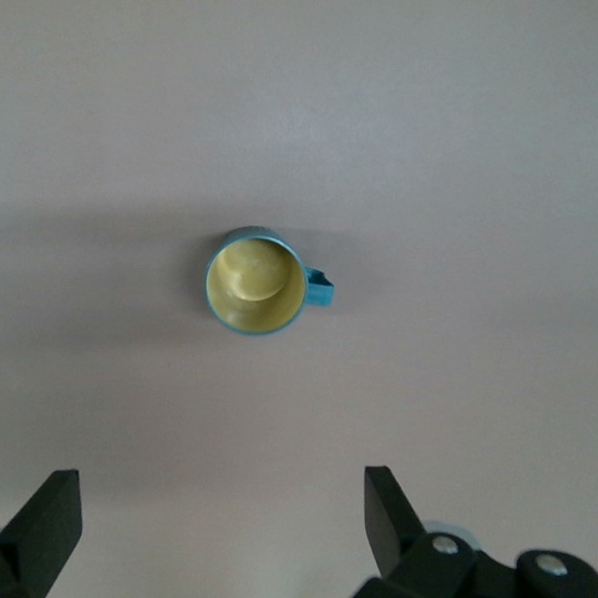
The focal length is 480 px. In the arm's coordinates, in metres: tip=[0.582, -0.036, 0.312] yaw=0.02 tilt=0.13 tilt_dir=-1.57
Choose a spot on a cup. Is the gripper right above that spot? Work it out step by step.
Cup: at (261, 285)
Spot straight below the gripper: (241, 283)
Gap right in the image: about 0.019 m
Gap up in the image: about -0.002 m
Image right, in the arm's axes = (cos(yaw), sin(yaw)) = (cos(0.02), sin(0.02)) = (1.000, 0.020)
Image up, in the arm's axes = (-sin(yaw), cos(yaw)) = (-0.020, 1.000)
Move = gap right * image right + gap up * image up = 0.019 * (1.000, 0.020) + (-0.002) * (-0.020, 1.000) = (0.019, -0.002) m
New position = tip + move = (0.582, -0.036) + (0.019, -0.002) = (0.601, -0.038) m
Length of the move = sqrt(0.019^2 + (-0.002)^2) = 0.019 m
Lined up (within 0.02 m)? 0.019 < 0.02, so yes
